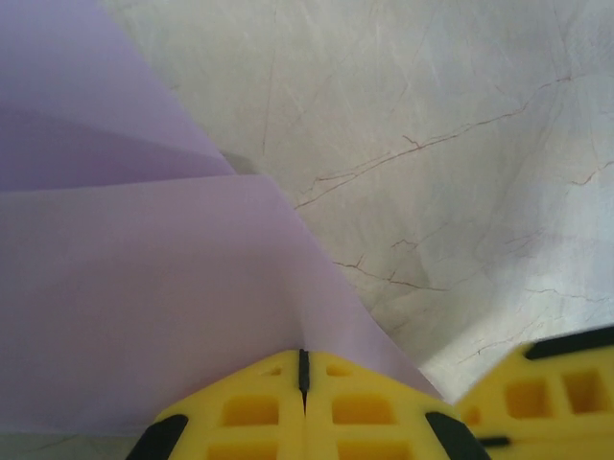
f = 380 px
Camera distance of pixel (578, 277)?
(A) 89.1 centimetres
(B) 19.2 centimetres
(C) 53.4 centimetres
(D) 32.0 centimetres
(B)
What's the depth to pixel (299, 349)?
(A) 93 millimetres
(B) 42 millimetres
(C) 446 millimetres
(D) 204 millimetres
(A)
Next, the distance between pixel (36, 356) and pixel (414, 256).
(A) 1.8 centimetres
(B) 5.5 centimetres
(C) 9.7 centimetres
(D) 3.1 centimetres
(C)
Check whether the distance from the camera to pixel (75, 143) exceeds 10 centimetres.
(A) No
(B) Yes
(A)
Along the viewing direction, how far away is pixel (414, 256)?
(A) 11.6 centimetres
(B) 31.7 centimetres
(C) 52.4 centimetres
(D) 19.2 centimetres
(A)
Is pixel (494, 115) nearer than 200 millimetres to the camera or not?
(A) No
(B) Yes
(B)
